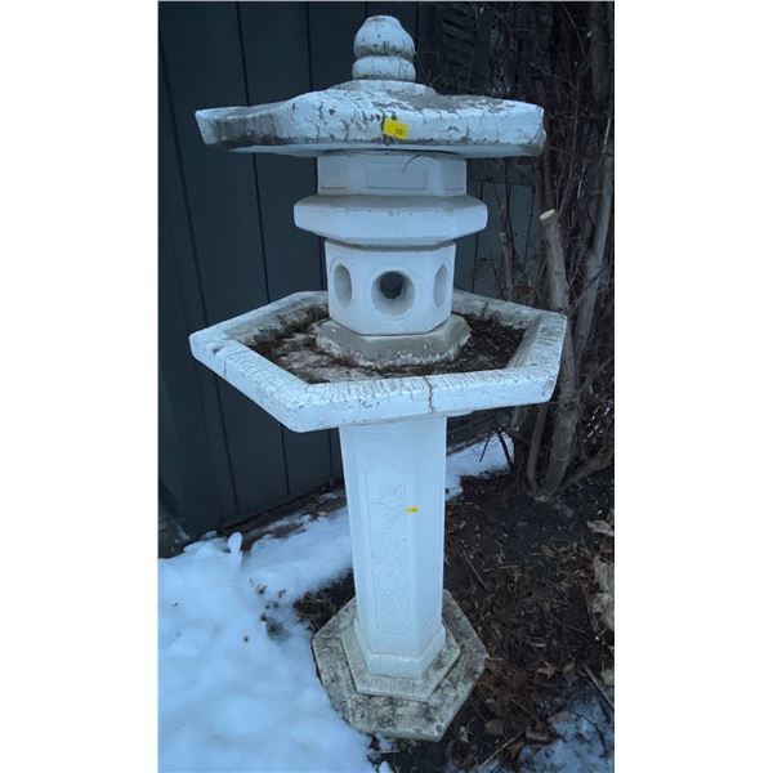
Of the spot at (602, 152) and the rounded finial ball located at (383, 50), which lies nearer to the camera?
I'd say the rounded finial ball located at (383, 50).
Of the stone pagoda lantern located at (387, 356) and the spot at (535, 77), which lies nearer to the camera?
I'd say the stone pagoda lantern located at (387, 356).
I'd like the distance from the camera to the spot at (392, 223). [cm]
I'd estimate 89 centimeters.
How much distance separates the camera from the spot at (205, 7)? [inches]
Depth: 51 inches.
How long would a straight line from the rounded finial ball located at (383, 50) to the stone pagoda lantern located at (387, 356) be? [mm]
About 434 millimeters.
